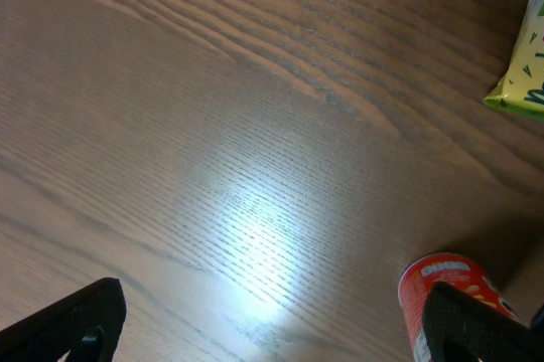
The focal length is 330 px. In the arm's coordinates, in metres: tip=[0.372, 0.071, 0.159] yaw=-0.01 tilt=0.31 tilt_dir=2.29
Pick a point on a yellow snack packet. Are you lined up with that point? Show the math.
Yellow snack packet: at (541, 91)
Spot straight below the gripper: (316, 177)
Offset right in the image ≈ 0.132 m
Offset up in the image ≈ 0.065 m
Image right, in the arm's axes = (cos(yaw), sin(yaw)) = (cos(-0.01), sin(-0.01)) = (1.000, -0.010)
Image up, in the arm's axes = (-sin(yaw), cos(yaw)) = (0.010, 1.000)
Move = offset right × image right + offset up × image up = 0.132 × (1.000, -0.010) + 0.065 × (0.010, 1.000) = (0.133, 0.064) m
Target = tip + move = (0.372, 0.071) + (0.133, 0.064) = (0.505, 0.135) m
Length of the move = √(0.133² + 0.064²) = 0.148 m
Lined up (within 0.02 m)? 0.148 ≥ 0.02, so no
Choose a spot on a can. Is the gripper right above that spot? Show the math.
Can: at (444, 266)
Spot straight below the gripper: (316, 177)
Offset right in the image ≈ 0.095 m
Offset up in the image ≈ -0.055 m
Image right, in the arm's axes = (cos(yaw), sin(yaw)) = (cos(-0.01), sin(-0.01)) = (1.000, -0.010)
Image up, in the arm's axes = (-sin(yaw), cos(yaw)) = (0.010, 1.000)
Move = offset right × image right + offset up × image up = 0.095 × (1.000, -0.010) + (-0.055) × (0.010, 1.000) = (0.094, -0.056) m
Target = tip + move = (0.372, 0.071) + (0.094, -0.056) = (0.466, 0.015) m
Length of the move = √(0.094² + (-0.056)²) = 0.109 m
Lined up (within 0.02 m)? 0.109 ≥ 0.02, so no
